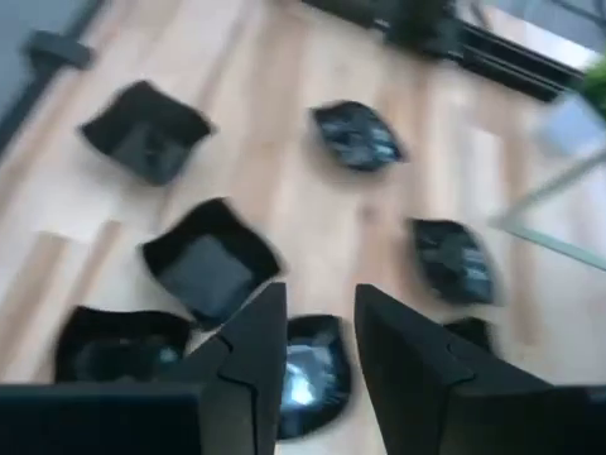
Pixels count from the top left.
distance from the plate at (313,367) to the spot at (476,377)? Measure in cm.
About 26.8 cm.
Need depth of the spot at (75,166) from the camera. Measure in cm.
About 35.2 cm.
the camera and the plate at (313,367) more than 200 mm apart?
Yes.
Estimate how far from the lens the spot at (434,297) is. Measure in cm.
About 40.5 cm.
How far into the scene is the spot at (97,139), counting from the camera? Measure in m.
About 0.346 m.
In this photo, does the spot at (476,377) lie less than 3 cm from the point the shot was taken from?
No.
